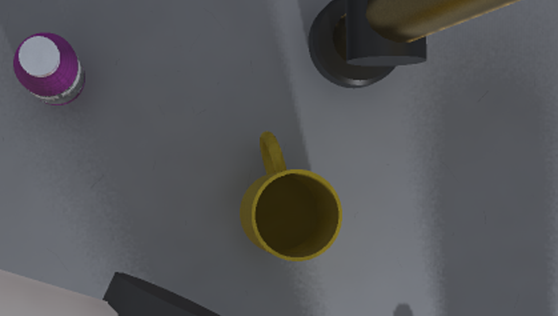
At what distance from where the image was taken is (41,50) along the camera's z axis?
2.540ft

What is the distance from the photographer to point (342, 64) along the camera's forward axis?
3.010ft

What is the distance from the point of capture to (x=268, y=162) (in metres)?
0.910

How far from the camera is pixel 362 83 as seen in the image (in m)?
0.922

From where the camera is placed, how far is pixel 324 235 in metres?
0.871

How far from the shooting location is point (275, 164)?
33.21 inches

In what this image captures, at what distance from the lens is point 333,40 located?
0.915 metres

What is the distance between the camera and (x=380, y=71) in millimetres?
921
